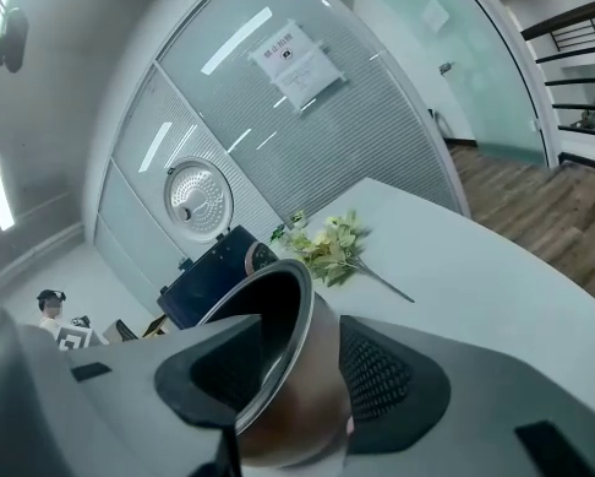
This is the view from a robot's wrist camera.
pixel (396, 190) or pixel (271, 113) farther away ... Pixel (271, 113).
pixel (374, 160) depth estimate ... 986 mm.
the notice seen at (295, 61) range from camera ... 776 mm.
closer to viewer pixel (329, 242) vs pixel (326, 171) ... Pixel (329, 242).
